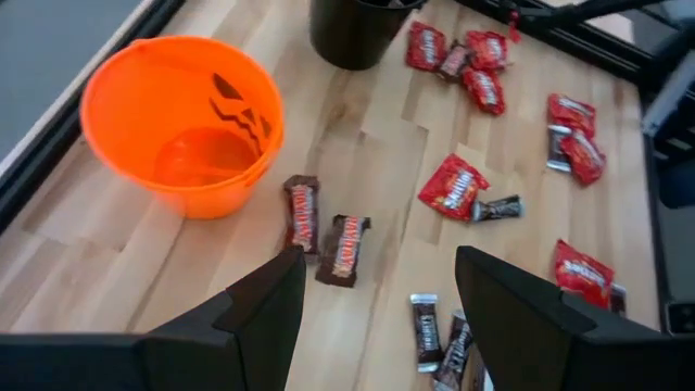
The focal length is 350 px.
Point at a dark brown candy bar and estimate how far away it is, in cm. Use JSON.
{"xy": [337, 273], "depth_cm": 35.8}
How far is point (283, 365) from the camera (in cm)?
8.3
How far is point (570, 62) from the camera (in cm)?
61.0
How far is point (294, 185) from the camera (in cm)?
37.7
